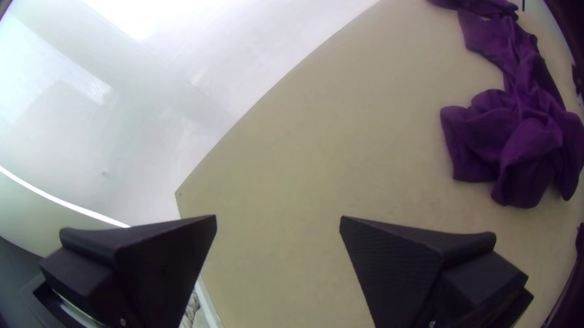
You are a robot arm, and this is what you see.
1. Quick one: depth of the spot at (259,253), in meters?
The depth is 0.326 m.
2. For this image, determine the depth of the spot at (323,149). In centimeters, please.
Depth: 33.8 cm.
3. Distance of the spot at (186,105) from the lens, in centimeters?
Maybe 53.0 cm.
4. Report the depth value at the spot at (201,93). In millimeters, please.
Somewhere near 529 mm.
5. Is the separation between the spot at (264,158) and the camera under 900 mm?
Yep
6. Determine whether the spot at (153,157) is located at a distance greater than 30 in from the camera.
Nope
